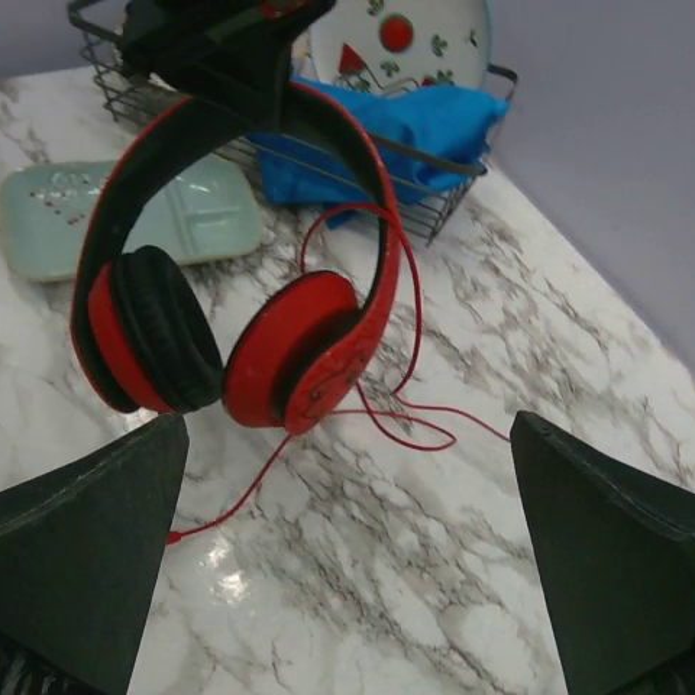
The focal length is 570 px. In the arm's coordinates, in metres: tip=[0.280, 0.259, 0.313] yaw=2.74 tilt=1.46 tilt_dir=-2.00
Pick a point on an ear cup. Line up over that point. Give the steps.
Ear cup: at (313, 310)
Where the gripper would land: (251, 614)
Error right in the image ≈ -0.003 m
Error up in the image ≈ 0.081 m
Image right, in the arm's axes = (cos(yaw), sin(yaw)) = (cos(2.74), sin(2.74)) = (-0.920, 0.391)
Image up, in the arm's axes = (-sin(yaw), cos(yaw)) = (-0.391, -0.920)
Move = error right × image right + error up × image up = -0.003 × (-0.920, 0.391) + 0.081 × (-0.391, -0.920) = (-0.029, -0.076) m
Target = tip + move = (0.280, 0.259) + (-0.029, -0.076) = (0.251, 0.183) m
Distance to move = √((-0.029)² + (-0.076)²) = 0.081 m
Lined up to begin with (within 0.02 m)? 0.081 ≥ 0.02, so no
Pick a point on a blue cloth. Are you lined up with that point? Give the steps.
Blue cloth: at (445, 122)
Where the gripper would land: (251, 614)
Error right in the image ≈ 0.121 m
Error up in the image ≈ 0.396 m
Image right, in the arm's axes = (cos(yaw), sin(yaw)) = (cos(2.74), sin(2.74)) = (-0.920, 0.391)
Image up, in the arm's axes = (-sin(yaw), cos(yaw)) = (-0.391, -0.920)
Move = error right × image right + error up × image up = 0.121 × (-0.920, 0.391) + 0.396 × (-0.391, -0.920) = (-0.266, -0.317) m
Target = tip + move = (0.280, 0.259) + (-0.266, -0.317) = (0.014, -0.058) m
Distance to move = √((-0.266)² + (-0.317)²) = 0.414 m
Lined up (within 0.02 m)? 0.414 ≥ 0.02, so no
